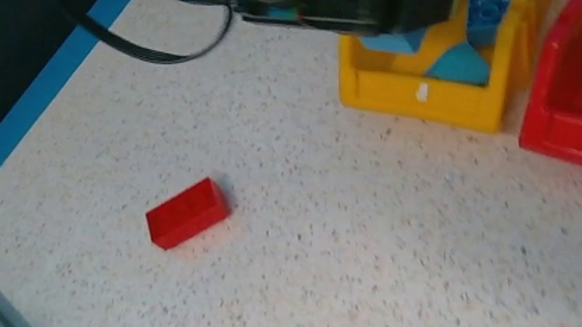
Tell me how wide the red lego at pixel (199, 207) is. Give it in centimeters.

That'd be about 3.7 centimeters.

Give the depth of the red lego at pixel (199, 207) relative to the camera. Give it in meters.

Close to 0.433 meters.

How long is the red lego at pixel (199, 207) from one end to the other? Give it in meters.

My estimate is 0.068 meters.

